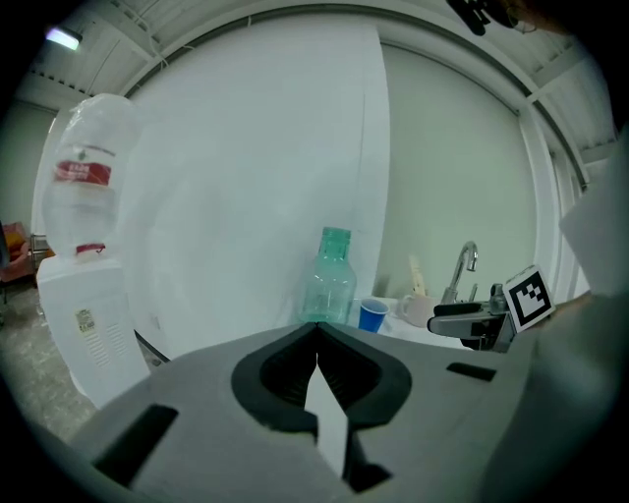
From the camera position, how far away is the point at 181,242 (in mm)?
500

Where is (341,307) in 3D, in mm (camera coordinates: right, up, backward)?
(61, -132, -324)

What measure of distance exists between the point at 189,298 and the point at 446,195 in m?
1.24

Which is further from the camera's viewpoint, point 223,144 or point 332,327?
point 223,144

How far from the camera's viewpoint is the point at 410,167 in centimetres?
53.3

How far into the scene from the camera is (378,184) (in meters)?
0.41

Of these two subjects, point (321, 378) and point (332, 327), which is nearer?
point (332, 327)

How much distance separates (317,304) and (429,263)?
22.00 inches

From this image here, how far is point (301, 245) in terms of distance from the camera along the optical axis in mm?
449

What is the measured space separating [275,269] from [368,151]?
0.48m

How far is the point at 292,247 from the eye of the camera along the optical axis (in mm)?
452

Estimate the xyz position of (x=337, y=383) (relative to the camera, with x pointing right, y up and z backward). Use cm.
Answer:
(1.5, -8.9, -7.9)

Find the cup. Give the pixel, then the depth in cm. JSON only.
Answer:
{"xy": [372, 315], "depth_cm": 31.9}

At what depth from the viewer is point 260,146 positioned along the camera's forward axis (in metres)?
0.44

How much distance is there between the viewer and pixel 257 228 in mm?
460

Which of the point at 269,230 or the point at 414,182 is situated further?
the point at 414,182

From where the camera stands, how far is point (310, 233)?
443mm

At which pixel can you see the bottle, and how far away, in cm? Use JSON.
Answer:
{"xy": [329, 278], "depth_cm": 30.6}

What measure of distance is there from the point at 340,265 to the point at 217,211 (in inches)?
18.48
